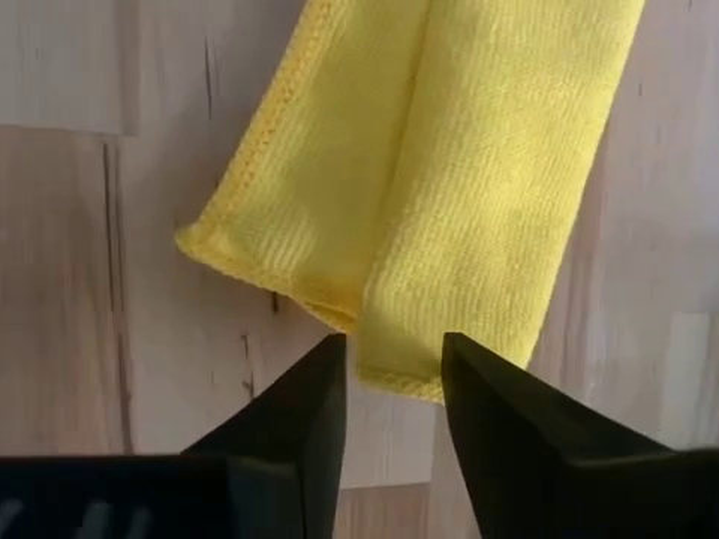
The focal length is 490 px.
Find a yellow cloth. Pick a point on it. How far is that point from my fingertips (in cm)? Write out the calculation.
Where the fingertips would meet: at (399, 355), depth ≈ 10.9 cm
Yellow cloth: at (391, 211), depth ≈ 12.2 cm
Forward = object depth - fingertip depth = 12.2 - 10.9 = 1.3 cm
Right of the fingertips ≈ -0.1 cm
Down from the fingertips ≈ -3.4 cm
Straight-line distance = √(forward² + right² + down²) = √(1.3² + (-0.1)² + (-3.4)²) = 3.6 cm
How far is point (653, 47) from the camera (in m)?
0.158
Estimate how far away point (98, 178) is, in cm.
12.3
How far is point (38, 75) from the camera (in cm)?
11.7
